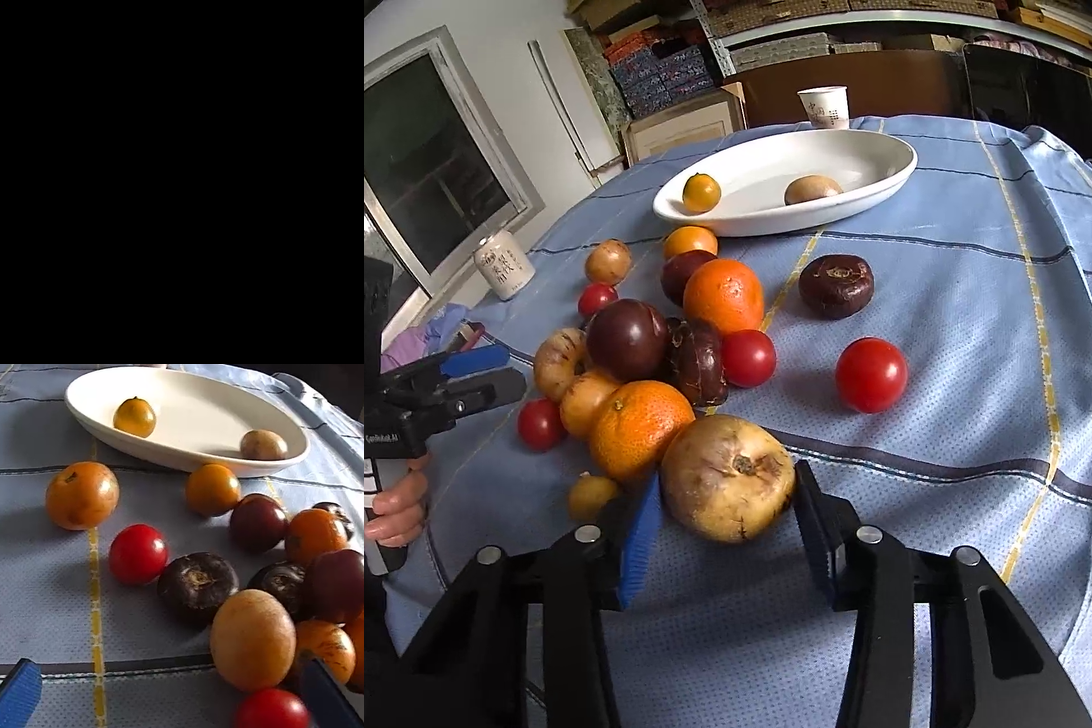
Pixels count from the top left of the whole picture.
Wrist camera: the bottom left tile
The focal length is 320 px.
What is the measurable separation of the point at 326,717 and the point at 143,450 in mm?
207

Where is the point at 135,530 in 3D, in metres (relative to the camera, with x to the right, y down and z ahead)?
(-0.024, -0.008, 0.169)

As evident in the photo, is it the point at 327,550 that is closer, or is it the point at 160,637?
the point at 160,637

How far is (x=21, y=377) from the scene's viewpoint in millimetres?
403

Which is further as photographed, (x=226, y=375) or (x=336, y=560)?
(x=226, y=375)

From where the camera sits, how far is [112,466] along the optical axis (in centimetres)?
25.6

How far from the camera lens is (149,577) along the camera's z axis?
0.547 ft

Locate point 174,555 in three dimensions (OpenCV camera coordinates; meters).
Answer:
(-0.005, 0.006, 0.200)

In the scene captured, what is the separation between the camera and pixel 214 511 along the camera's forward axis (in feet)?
0.716

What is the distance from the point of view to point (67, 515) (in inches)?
6.93

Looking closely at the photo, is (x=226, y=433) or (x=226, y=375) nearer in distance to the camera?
(x=226, y=433)

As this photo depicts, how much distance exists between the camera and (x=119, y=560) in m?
0.163

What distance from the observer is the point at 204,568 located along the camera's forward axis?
0.557ft

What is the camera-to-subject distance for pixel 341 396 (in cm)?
137.1

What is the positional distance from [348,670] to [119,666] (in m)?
0.110

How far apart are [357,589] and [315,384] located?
1.526m

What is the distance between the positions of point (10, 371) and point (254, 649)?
1.802 feet
